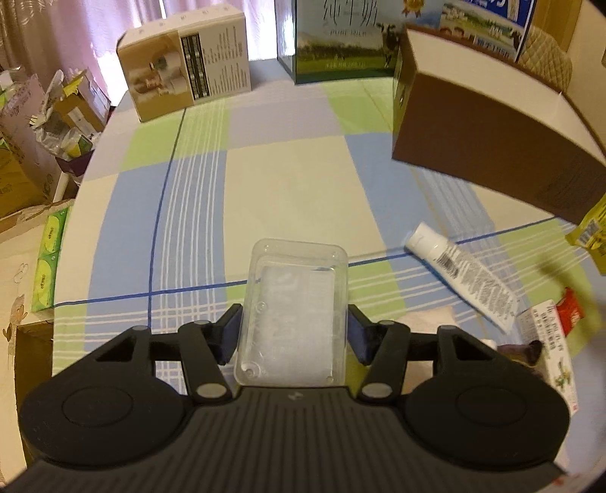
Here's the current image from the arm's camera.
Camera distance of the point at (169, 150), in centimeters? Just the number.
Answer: 32.4
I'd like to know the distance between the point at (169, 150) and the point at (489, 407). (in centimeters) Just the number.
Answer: 38.0
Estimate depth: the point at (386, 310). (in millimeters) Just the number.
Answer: 221
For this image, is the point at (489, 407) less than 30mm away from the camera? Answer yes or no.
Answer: No.
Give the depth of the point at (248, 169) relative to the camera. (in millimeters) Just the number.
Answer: 303
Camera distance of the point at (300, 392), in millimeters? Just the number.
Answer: 61
